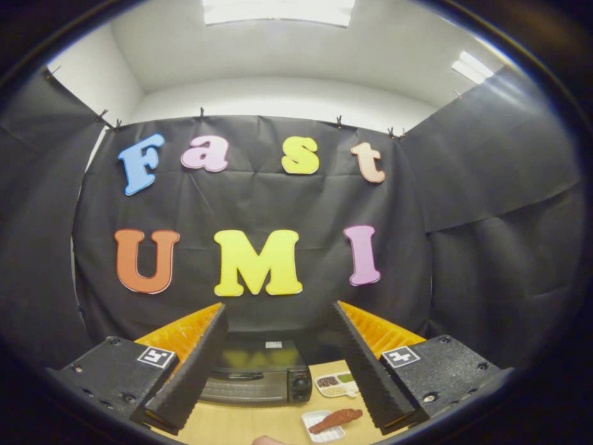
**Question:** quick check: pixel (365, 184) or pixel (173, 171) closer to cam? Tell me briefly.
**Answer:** From the camera's viewpoint, the closer of pixel (365, 184) and pixel (173, 171) is pixel (173, 171).

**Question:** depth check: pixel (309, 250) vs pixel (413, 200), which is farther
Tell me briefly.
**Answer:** Of the pair pixel (309, 250) and pixel (413, 200), the one farther out is pixel (413, 200).

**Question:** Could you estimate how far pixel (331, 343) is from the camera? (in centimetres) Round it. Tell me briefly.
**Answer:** The distance from the camera to pixel (331, 343) is 73 cm.

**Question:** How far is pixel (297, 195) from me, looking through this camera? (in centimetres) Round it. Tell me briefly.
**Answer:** Pixel (297, 195) has a depth from the camera of 91 cm.

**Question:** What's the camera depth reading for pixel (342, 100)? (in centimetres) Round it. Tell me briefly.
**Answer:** Pixel (342, 100) has a depth from the camera of 125 cm.

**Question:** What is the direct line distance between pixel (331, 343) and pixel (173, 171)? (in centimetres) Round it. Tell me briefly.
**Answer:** Pixel (331, 343) and pixel (173, 171) sit about 112 cm from each other.

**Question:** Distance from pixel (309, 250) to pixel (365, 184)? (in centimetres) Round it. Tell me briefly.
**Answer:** The distance from pixel (365, 184) to pixel (309, 250) is 48 cm.

